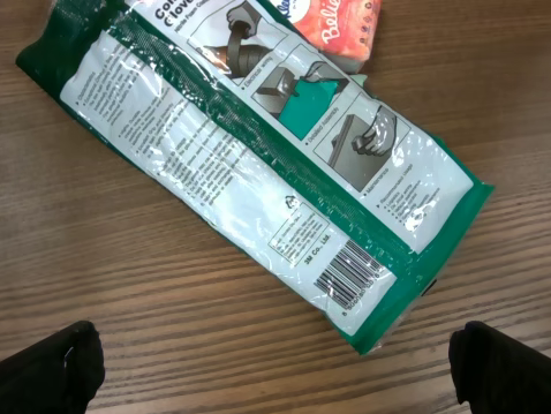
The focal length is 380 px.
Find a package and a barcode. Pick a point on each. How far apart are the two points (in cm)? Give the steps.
Package: at (339, 194), depth ≈ 22.5 cm
Barcode: at (352, 272), depth ≈ 23.2 cm
Offset in the image plane ≈ 4.9 cm
Depth offset = 23.2 − 22.5 = 0.7 cm
Straight-line distance = √(offset in the image plane² + depth offset²) = √(4.9² + 0.7²) = 4.9 cm
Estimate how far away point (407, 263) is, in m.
0.237
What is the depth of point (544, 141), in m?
0.294
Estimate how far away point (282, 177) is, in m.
0.221
